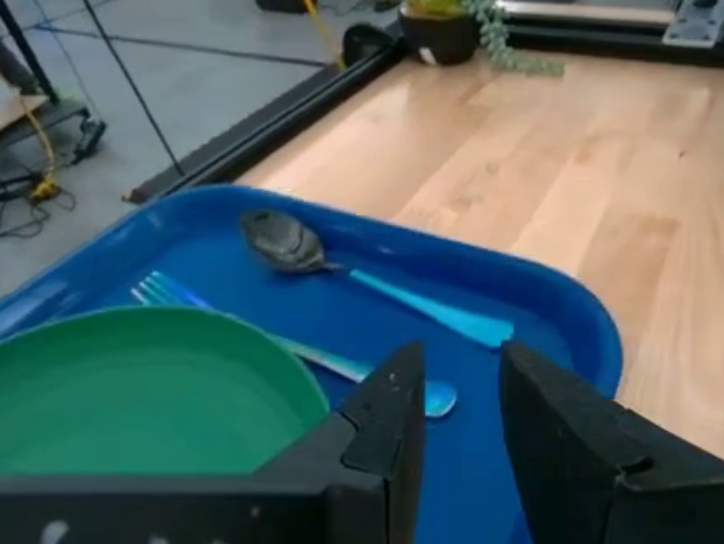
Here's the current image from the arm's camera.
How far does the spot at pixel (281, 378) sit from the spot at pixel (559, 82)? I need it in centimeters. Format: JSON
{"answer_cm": 44.6}

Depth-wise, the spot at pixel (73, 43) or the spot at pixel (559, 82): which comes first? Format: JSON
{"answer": "spot at pixel (559, 82)"}

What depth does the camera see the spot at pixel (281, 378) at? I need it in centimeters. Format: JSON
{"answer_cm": 26.4}

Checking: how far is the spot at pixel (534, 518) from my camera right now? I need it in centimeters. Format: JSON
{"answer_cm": 8.3}

